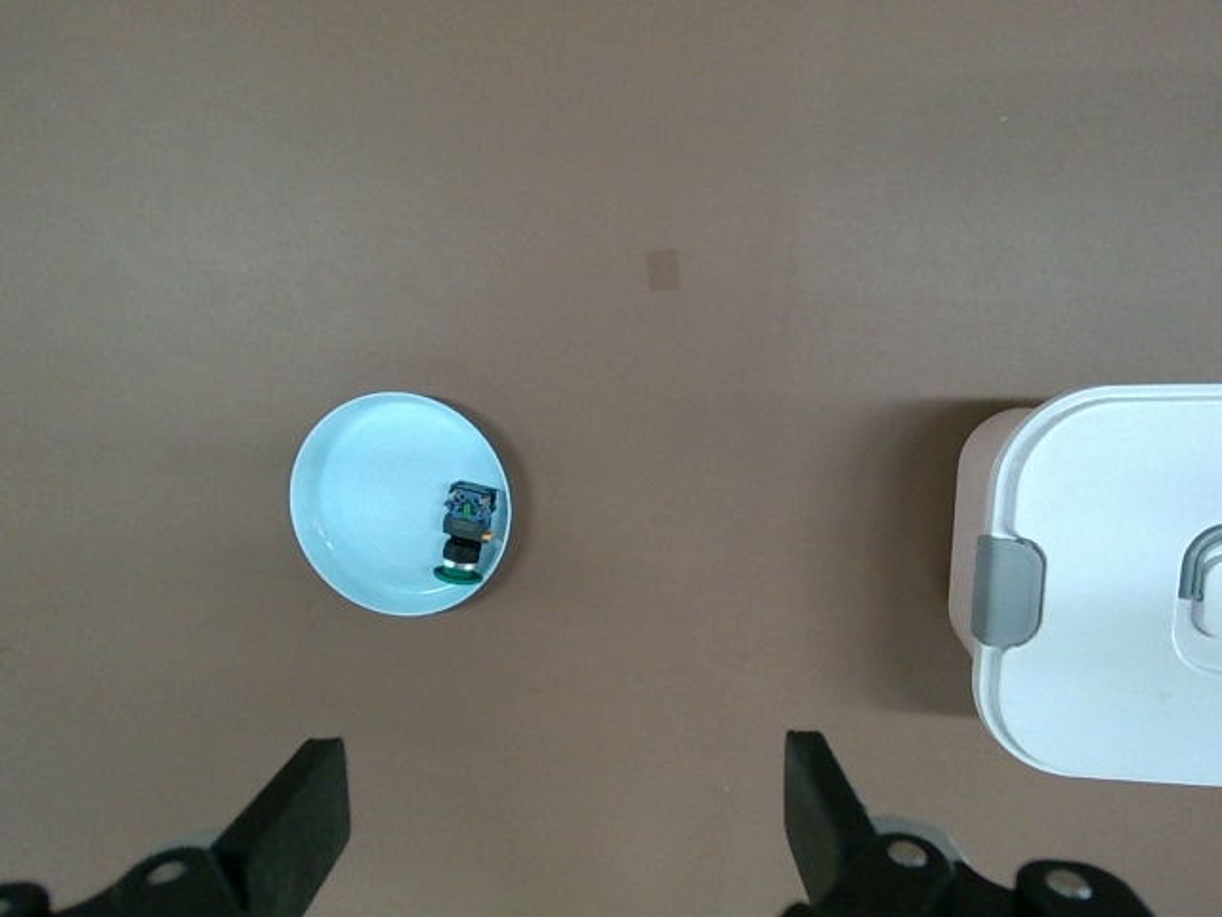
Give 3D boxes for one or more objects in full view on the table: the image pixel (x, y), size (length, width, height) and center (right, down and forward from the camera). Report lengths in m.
1. light blue plate: [371, 482]; [0.179, 0.174, 0.016]; [-0.169, 0.038, 0.601] m

